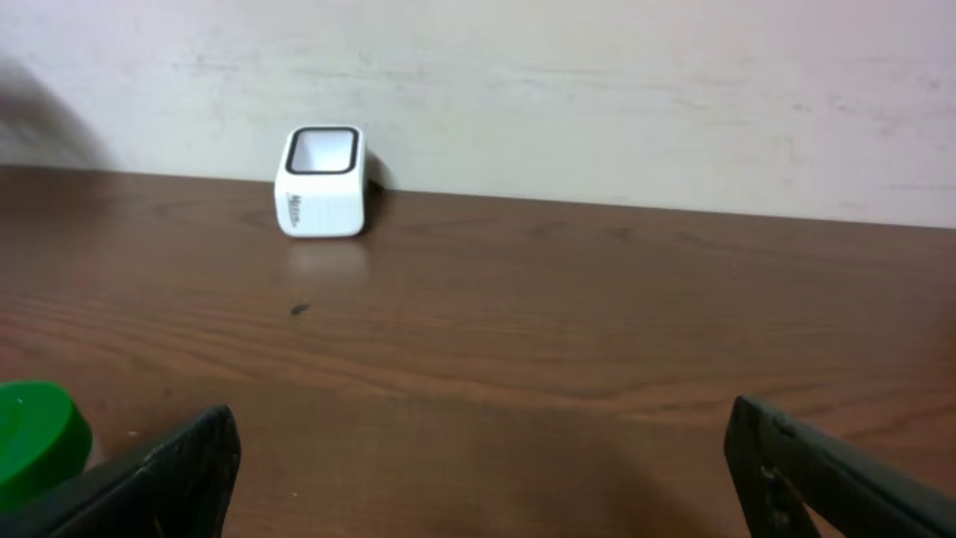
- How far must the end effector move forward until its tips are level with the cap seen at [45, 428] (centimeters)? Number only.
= 7.6
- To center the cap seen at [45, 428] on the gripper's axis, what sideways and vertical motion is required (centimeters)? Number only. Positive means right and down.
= [-17.3, 6.8]
